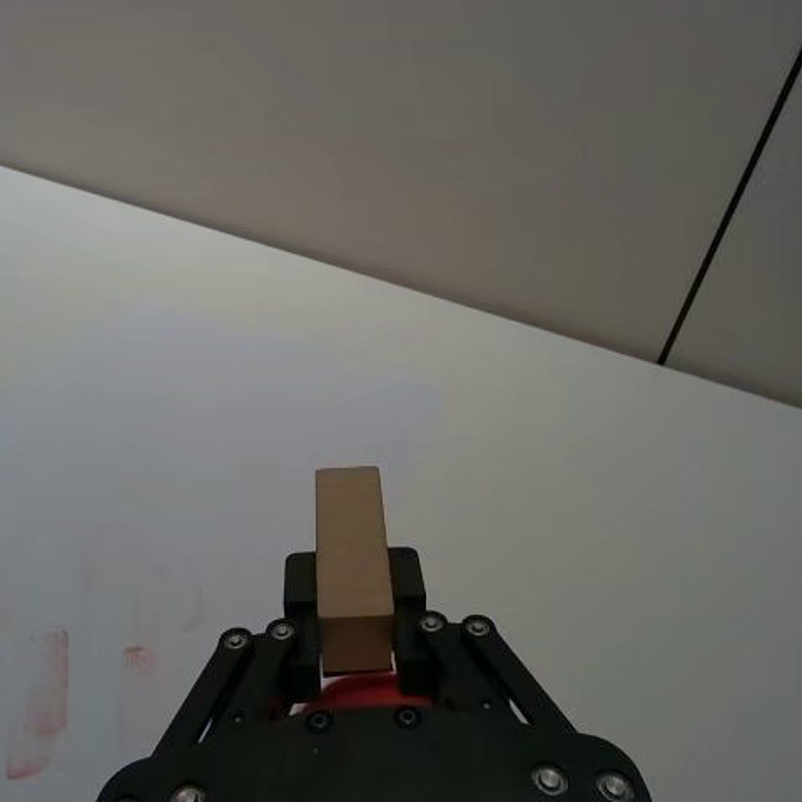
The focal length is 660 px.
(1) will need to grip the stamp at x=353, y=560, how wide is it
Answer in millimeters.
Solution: That'd be about 18 millimeters.
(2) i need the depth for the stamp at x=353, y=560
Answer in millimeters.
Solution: The camera is 159 millimeters from the stamp at x=353, y=560.
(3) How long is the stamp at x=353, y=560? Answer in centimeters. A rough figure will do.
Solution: close to 5 centimeters
